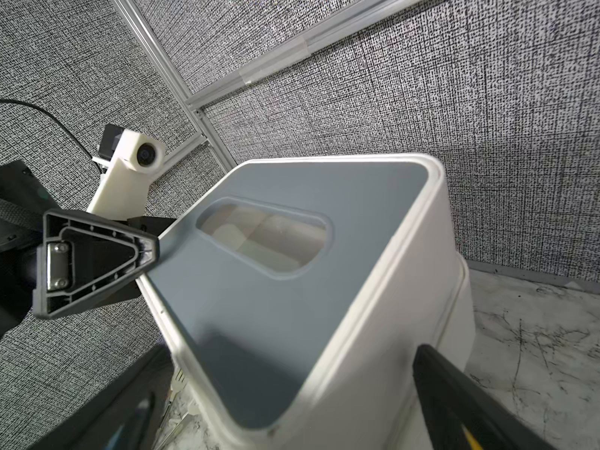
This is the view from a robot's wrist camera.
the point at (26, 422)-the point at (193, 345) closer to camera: the point at (193, 345)
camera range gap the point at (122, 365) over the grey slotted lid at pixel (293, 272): 0.598 m
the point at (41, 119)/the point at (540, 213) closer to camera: the point at (540, 213)
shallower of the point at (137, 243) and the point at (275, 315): the point at (275, 315)
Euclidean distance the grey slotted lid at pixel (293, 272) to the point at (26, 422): 0.897 m
